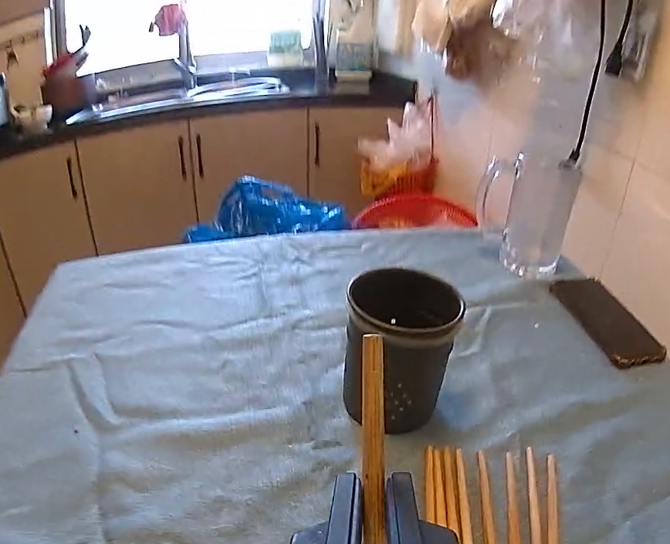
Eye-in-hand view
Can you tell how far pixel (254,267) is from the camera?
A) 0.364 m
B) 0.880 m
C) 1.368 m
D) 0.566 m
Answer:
D
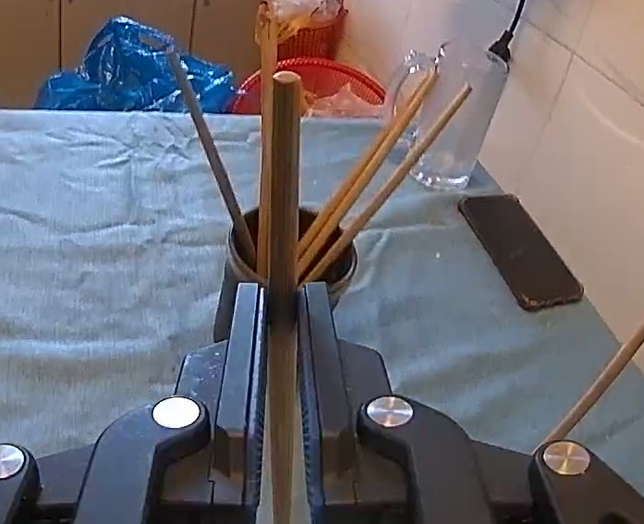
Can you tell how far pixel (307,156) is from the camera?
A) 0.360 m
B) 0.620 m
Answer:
B
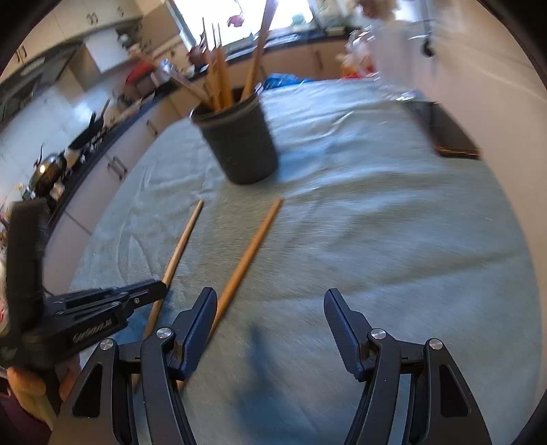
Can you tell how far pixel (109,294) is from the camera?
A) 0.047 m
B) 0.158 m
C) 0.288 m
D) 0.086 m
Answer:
B
